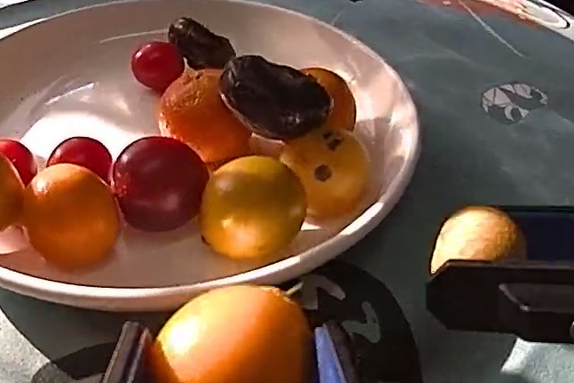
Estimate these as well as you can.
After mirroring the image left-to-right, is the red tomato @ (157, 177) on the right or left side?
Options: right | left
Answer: right
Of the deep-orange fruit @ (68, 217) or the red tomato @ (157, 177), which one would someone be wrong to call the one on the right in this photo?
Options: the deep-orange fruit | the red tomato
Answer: the deep-orange fruit
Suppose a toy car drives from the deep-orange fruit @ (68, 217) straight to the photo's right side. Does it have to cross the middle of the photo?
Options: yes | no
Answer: yes
